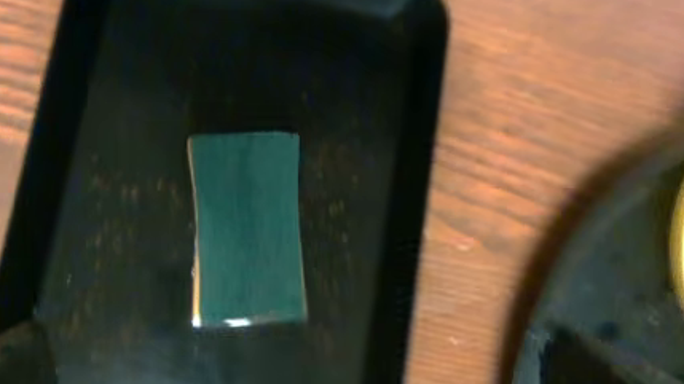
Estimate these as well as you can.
Prompt: Can you see a rectangular tray? Reply YES or NO.
Response: YES

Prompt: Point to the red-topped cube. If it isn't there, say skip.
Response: skip

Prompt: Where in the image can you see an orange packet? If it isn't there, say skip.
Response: skip

